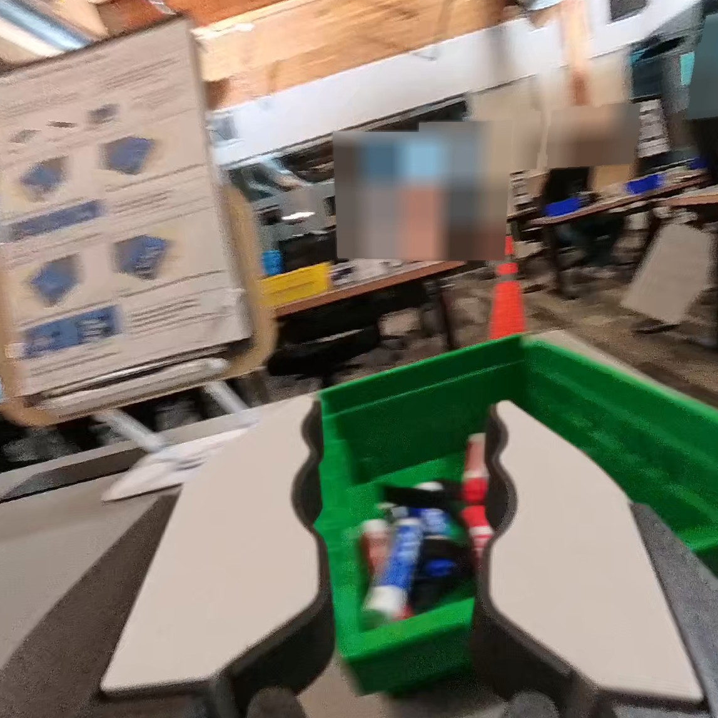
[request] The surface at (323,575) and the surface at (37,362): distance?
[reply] ~67.5 cm
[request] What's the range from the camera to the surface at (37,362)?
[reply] ~63.9 cm
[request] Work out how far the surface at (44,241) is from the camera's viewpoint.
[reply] ~67.6 cm
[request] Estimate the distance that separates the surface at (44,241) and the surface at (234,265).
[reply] ~24.2 cm
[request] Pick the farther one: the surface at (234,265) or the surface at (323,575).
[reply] The surface at (234,265)
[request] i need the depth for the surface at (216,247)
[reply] ~63.0 cm
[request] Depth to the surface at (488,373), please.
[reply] ~48.7 cm
